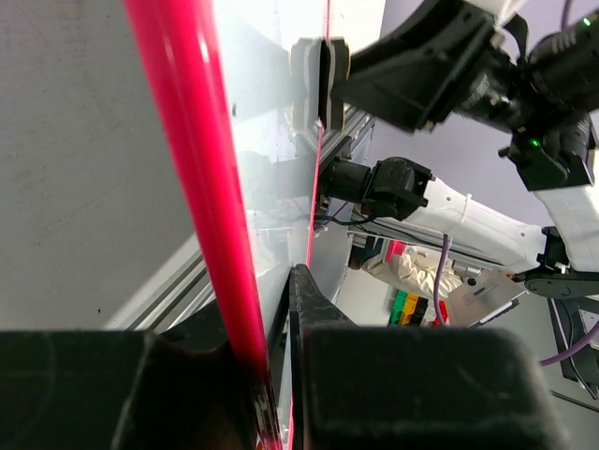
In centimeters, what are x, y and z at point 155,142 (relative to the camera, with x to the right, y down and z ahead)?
(-8.2, -5.2, 22.0)

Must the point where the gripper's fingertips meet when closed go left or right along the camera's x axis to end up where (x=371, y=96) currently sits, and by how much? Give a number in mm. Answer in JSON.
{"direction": "right", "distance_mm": 71}

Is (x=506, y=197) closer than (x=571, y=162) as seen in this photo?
No

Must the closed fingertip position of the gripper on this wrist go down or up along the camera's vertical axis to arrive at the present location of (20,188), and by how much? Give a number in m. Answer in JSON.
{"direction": "up", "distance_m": 0.034}

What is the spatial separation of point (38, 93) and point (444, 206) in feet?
1.597

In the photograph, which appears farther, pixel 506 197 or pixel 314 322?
pixel 506 197

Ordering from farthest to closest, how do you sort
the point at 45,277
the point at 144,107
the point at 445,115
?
the point at 445,115
the point at 144,107
the point at 45,277

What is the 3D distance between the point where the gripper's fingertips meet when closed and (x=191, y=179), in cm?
10.6

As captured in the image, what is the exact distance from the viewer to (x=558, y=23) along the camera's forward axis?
0.600 meters

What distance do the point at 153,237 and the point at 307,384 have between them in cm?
23.4

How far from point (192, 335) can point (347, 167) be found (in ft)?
1.687

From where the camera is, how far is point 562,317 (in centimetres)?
78.0

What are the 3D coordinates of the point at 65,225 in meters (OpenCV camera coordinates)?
(-0.112, -0.001, 0.180)

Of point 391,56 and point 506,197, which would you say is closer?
point 391,56

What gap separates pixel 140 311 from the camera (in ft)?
0.841

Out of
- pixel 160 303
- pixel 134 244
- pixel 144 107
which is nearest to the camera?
pixel 144 107

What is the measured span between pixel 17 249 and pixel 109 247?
5.3 centimetres

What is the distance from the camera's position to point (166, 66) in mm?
38

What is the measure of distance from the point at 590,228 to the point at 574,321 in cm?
47.1

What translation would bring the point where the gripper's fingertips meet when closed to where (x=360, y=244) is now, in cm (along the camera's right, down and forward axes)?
(22.7, 3.4, 104.6)

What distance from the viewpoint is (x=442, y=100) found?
30.4cm

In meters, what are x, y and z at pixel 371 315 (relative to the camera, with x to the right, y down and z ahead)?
(0.568, 0.628, 2.656)

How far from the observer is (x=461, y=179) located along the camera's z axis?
805mm

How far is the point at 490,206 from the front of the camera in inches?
31.71

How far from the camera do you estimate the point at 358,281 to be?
2.778 meters

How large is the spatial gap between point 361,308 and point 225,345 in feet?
8.938

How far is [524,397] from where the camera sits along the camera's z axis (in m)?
0.031
